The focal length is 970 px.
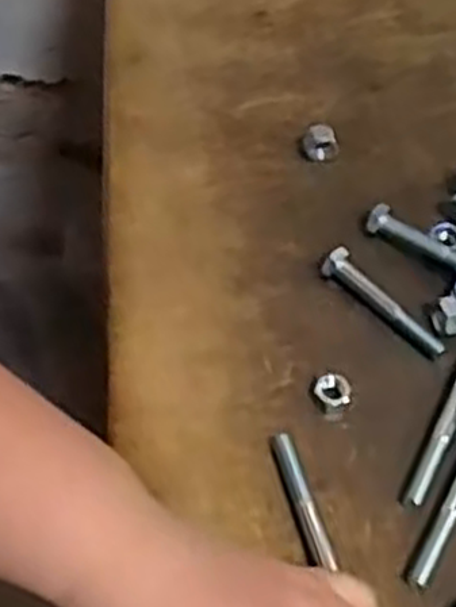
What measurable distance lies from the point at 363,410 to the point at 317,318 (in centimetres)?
5.3

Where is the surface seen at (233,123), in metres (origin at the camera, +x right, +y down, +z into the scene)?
(0.003, -0.103, 0.546)

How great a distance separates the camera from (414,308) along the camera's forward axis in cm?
47.4

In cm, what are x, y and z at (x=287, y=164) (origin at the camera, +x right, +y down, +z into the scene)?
(3.3, -7.7, 53.3)

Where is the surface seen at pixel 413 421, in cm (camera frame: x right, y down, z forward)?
(8.3, 5.2, 44.1)

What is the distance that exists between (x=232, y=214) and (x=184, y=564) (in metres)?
0.228

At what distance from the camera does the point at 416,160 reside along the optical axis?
21.15 inches

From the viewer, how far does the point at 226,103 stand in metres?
0.554

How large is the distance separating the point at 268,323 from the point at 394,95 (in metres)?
0.181

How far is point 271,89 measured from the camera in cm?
56.4

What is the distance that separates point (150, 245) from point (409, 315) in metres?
0.132

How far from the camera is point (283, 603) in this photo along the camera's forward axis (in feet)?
1.080

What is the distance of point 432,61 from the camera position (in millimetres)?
583

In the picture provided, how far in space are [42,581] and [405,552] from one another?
6.22 inches

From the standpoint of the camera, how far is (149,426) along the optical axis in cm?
43.6

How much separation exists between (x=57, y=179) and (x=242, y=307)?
639mm

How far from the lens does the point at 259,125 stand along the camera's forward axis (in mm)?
547

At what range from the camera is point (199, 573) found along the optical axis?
326 millimetres
